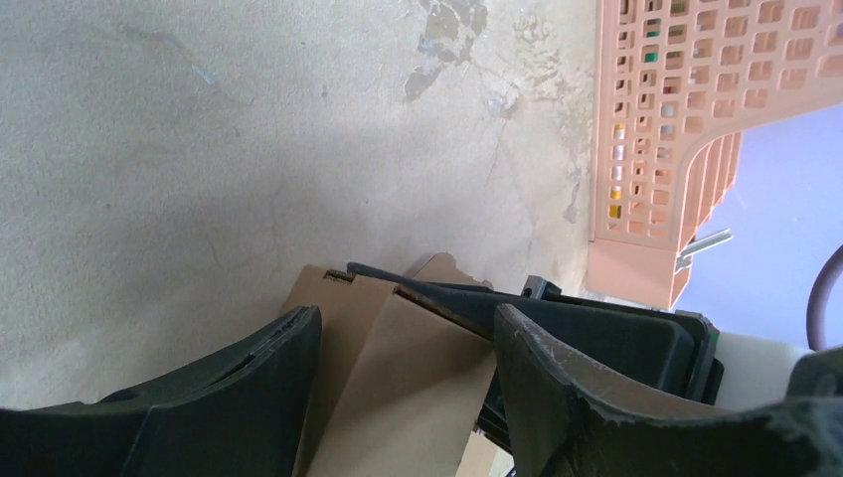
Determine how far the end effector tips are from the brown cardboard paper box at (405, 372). 2.0 cm
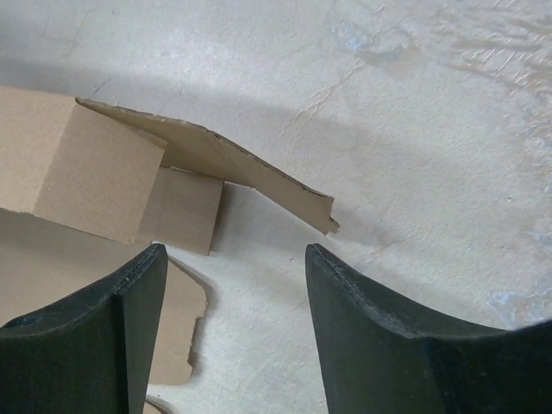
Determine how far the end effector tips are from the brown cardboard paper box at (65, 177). 7.0 cm
